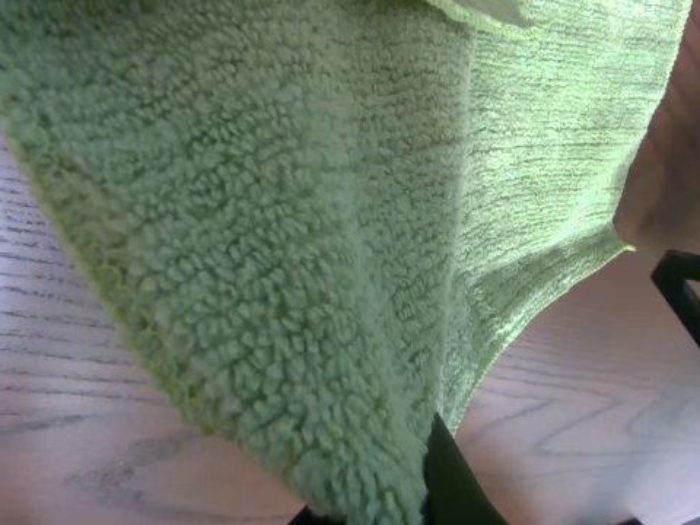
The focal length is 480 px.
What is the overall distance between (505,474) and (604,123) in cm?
28.3

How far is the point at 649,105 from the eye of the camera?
240 mm

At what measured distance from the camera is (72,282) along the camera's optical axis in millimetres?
163

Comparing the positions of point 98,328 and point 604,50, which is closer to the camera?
point 98,328

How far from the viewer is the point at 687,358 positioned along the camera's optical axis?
0.448 meters

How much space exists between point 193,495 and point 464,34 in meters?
0.234

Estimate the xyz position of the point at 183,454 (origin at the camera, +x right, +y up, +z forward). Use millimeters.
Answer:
(-73, -85, 216)

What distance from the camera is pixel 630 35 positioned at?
0.692 ft

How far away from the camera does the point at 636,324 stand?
1.192ft

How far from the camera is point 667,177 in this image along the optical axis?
11.46 inches

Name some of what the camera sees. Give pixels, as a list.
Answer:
- fuzzy cloth (292, 250)

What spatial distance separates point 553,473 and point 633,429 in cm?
12.0

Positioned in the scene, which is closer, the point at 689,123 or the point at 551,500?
the point at 689,123

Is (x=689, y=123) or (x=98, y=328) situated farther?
(x=689, y=123)

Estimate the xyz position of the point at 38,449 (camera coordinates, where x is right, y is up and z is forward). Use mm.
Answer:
(-114, -69, 185)

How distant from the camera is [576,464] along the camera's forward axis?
1.422 ft

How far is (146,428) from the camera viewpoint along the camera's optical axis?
0.663ft

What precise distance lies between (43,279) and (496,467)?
33.1 cm
